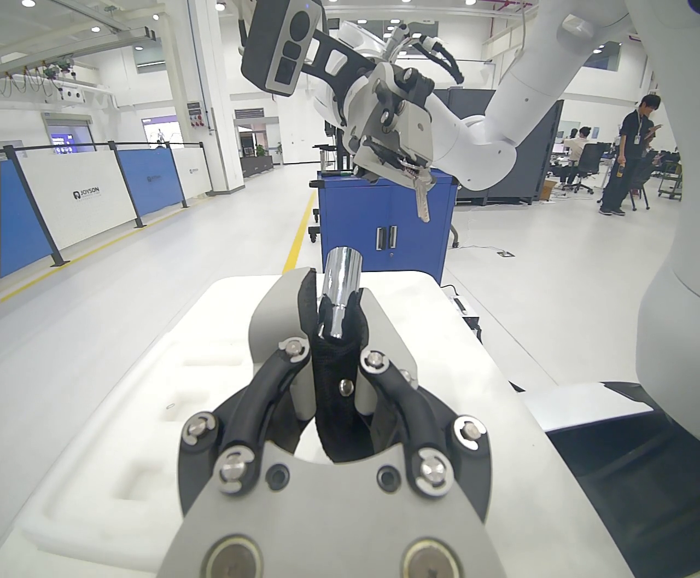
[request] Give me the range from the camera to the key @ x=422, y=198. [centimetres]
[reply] That's 18.7 centimetres.
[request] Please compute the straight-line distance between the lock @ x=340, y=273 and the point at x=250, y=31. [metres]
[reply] About 0.190 metres, straight-line.
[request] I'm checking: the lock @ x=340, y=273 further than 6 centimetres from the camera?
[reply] yes
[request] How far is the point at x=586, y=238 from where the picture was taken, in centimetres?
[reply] Somewhere near 272.3 centimetres.
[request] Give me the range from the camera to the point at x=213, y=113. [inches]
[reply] Looks like 188.7 inches.
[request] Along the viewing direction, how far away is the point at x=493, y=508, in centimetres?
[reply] Depth: 24.0 centimetres.
